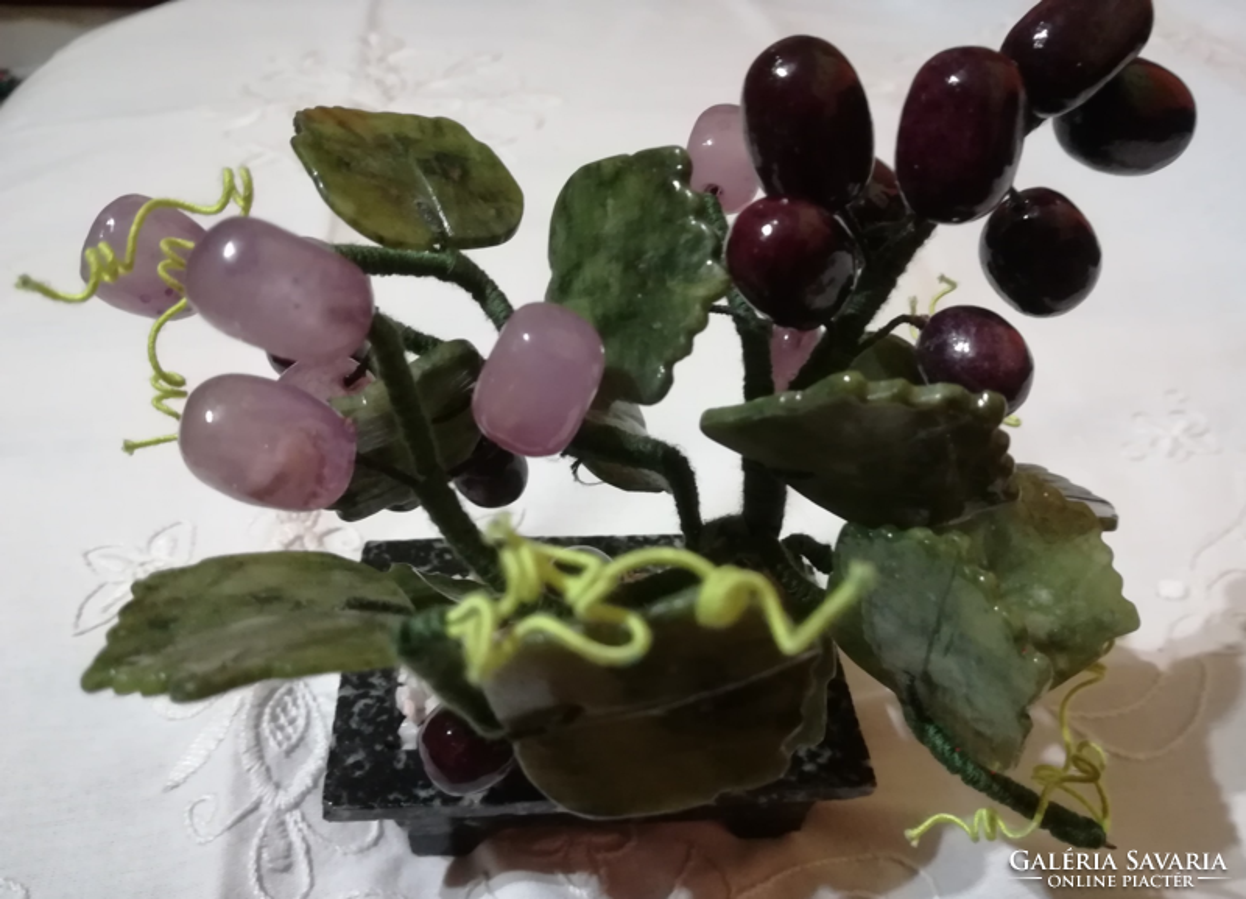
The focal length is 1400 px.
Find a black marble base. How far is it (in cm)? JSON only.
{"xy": [516, 800], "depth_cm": 20.7}
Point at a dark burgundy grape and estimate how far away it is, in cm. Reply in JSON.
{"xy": [807, 122], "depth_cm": 14.1}
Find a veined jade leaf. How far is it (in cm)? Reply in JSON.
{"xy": [656, 717], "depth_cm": 15.4}
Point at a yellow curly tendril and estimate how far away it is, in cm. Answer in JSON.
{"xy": [592, 603], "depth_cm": 13.0}
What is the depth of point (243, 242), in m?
0.137
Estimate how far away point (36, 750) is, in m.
0.250
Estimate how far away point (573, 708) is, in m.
0.151
